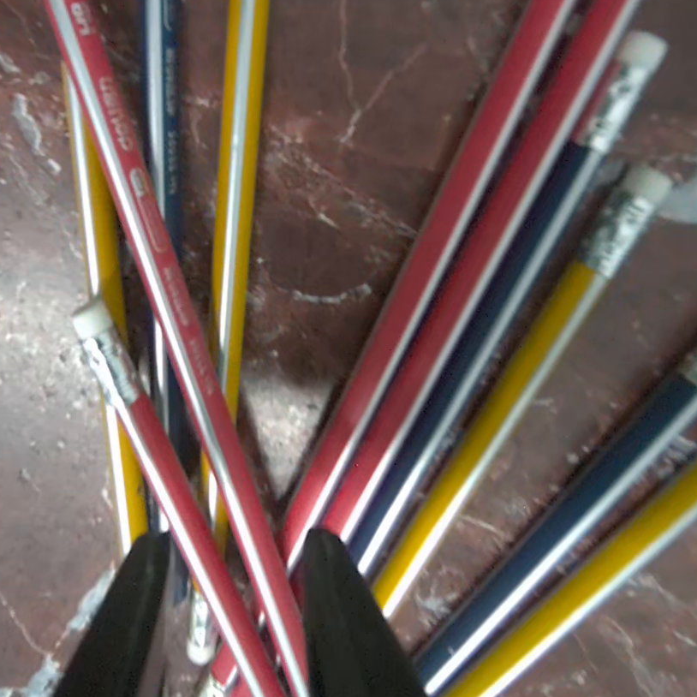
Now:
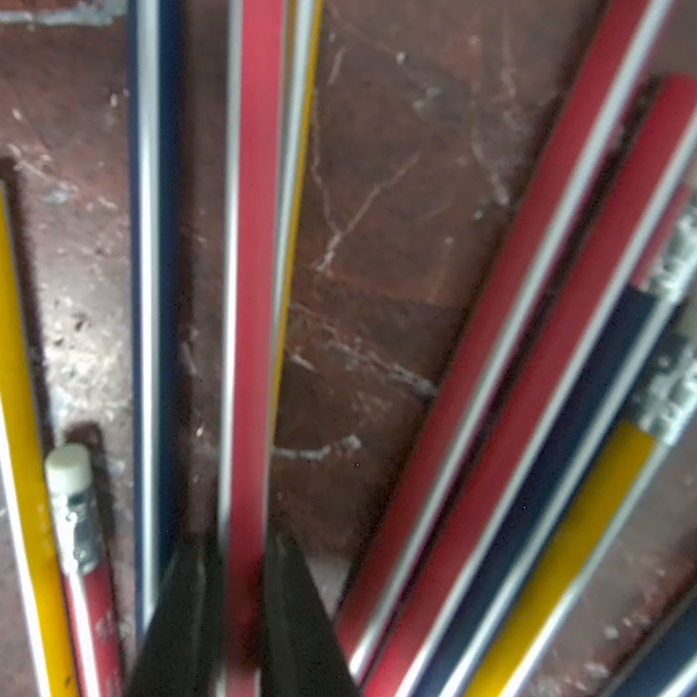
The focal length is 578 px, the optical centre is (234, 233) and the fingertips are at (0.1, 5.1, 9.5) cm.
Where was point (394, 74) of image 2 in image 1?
out of view
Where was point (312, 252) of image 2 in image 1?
[338, 126]
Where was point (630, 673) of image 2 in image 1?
[576, 487]
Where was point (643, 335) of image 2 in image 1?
[578, 179]
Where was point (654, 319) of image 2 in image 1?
[587, 166]
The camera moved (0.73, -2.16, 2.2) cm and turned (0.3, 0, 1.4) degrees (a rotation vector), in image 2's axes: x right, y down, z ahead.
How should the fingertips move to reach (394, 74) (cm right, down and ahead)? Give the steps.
Same point in image 1: out of view, so can't triangulate
Depth ≈ 8.2 cm
Right of the camera = (x - centre x) * depth / focal length = (394 - 234) * 8.2 / 578 = 2.3 cm
Down from the camera = (y - centre y) * depth / focal length = (74 - 233) * 8.2 / 578 = -2.3 cm
From the fingertips = (right, down, depth) - fingertips = (2.3, -2.3, 8.2) - (0.1, 5.1, 9.5) = (2.2, -7.4, -1.3) cm
Between the fingers? no
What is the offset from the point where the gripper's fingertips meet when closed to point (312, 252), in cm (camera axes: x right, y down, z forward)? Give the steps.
Same point in image 1: (338, 126)
Lens distortion: small
Corrected for the turn = (338, 126) rotated by (-0.3, 0, -1.4) degrees = (335, 127)
Disparity in y = 127 - 252 = -125 px
Pixels from centre = 127 - 233 = -106 px
Depth = (focal length * move down - pixels from centre * move ahead) / disparity = (578 * (-2.16) - (-106) * 2.2) / (-125) = (-1248.48 - (-233.2)) / (-125) = -1015.28 / (-125) = 8.1 cm
Right of the camera = (x - centre x) * depth / focal length = (312 - 234) * 8.1 / 578 = 1.1 cm
Down from the camera = (y - centre y) * depth / focal length = (252 - 233) * 8.1 / 578 = 0.3 cm
From the fingertips = (right, down, depth) - fingertips = (1.1, 0.3, 8.1) - (0.1, 5.1, 9.5) = (1.0, -4.8, -1.4) cm
Between the fingers? no
